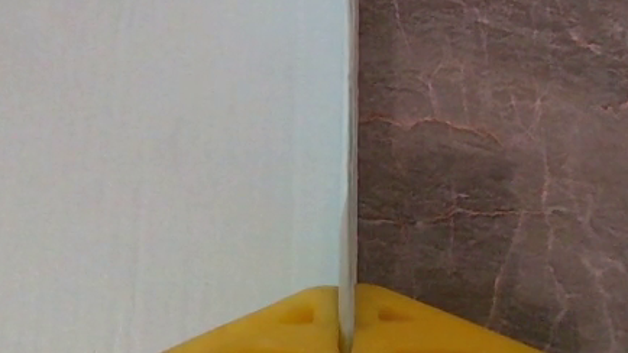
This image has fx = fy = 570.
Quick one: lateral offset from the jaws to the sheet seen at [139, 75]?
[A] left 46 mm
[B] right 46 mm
A
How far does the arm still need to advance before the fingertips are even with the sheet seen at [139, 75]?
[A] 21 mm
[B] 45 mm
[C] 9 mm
B
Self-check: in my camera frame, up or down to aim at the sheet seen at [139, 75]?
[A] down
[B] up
B
